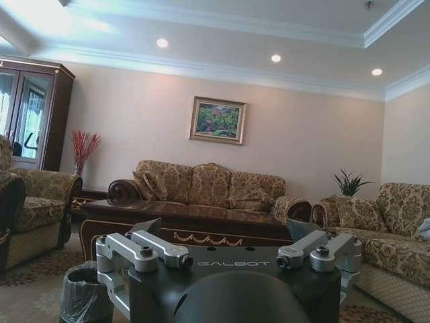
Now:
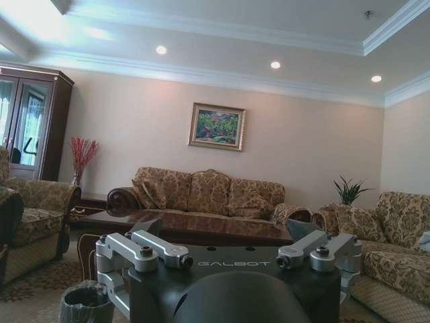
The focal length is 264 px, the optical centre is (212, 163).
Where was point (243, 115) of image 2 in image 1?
[244, 109]
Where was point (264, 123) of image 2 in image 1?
[264, 117]
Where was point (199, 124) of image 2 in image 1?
[200, 117]
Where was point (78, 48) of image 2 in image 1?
[79, 41]
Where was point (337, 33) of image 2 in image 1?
[338, 25]
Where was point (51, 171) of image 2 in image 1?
[52, 164]
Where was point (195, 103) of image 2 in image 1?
[195, 97]
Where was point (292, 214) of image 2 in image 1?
[293, 205]
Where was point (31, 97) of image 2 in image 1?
[31, 93]
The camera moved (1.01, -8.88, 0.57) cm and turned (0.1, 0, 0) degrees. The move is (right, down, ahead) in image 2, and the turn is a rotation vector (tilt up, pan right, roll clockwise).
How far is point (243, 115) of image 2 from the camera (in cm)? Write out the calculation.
Same point in image 1: (244, 109)
Lens distortion: small
Without the rotation = (244, 109) rotated by (-0.1, 0, 0) degrees = (244, 109)
Disparity in y = 109 − 115 = -6 px, too small to triangulate
Estimated depth ≈ 388.9 cm
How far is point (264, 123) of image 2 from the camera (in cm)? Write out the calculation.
Same point in image 1: (264, 117)
Lens distortion: small
Without the rotation = (264, 117) rotated by (-0.1, 0, 0) degrees = (264, 117)
Disparity in y = 117 − 123 = -6 px, too small to triangulate
Estimated depth ≈ 392.0 cm
